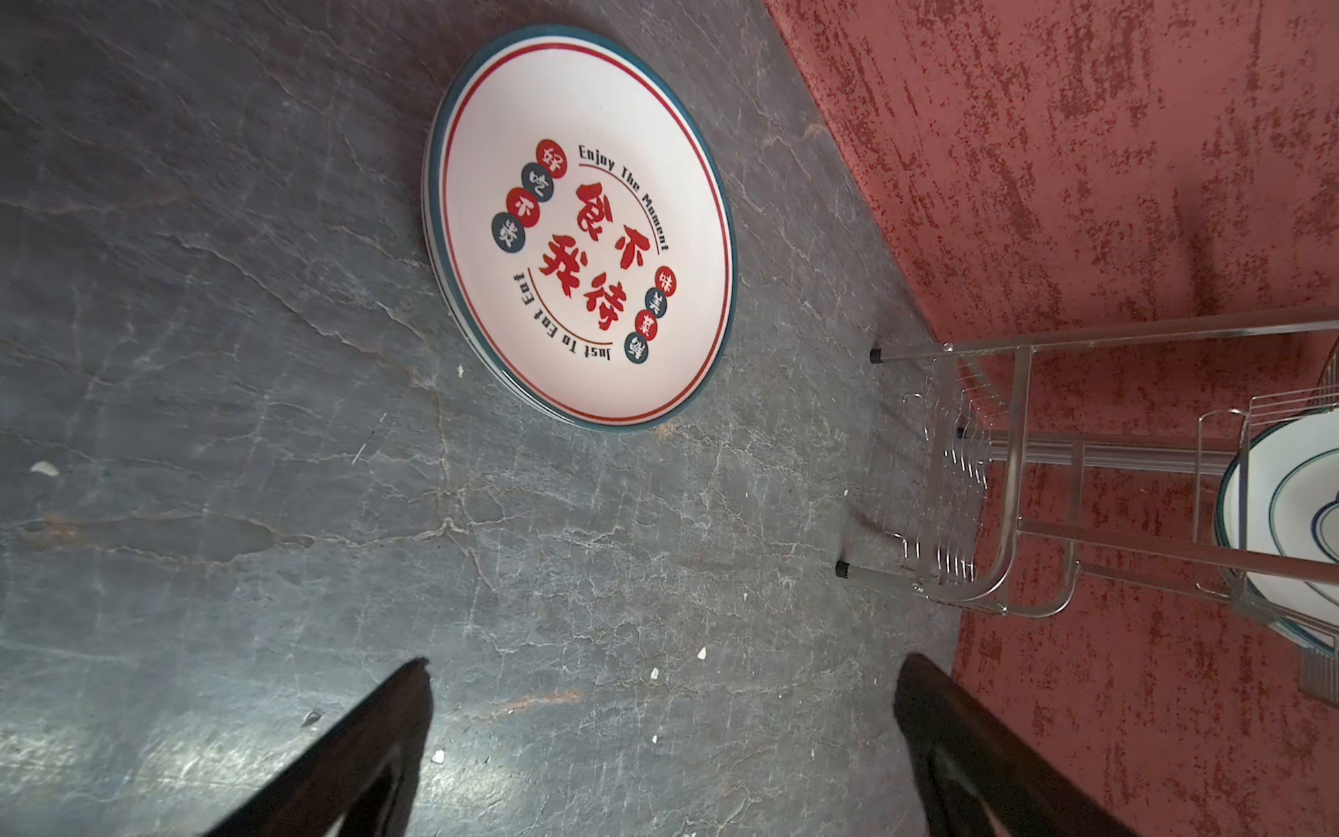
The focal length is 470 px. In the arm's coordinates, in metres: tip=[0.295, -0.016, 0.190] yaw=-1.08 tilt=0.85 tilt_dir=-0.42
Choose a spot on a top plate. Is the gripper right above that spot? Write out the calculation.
Top plate: at (574, 196)
Going straight down, the gripper lands at: (416, 529)
Offset right in the picture ~ 0.076 m
Offset up in the picture ~ 0.168 m
Picture right, in the arm's axes = (cos(yaw), sin(yaw)) = (cos(-1.08), sin(-1.08)) = (0.471, -0.882)
Picture up, in the arm's axes = (-sin(yaw), cos(yaw)) = (0.882, 0.471)
Move = offset right * picture right + offset up * picture up = 0.076 * (0.471, -0.882) + 0.168 * (0.882, 0.471) = (0.184, 0.012) m
New position = tip + move = (0.295, -0.016) + (0.184, 0.012) = (0.479, -0.004) m
Distance to move = sqrt(0.184**2 + 0.012**2) = 0.184 m
Lined up (within 0.02 m)? 0.184 >= 0.02, so no
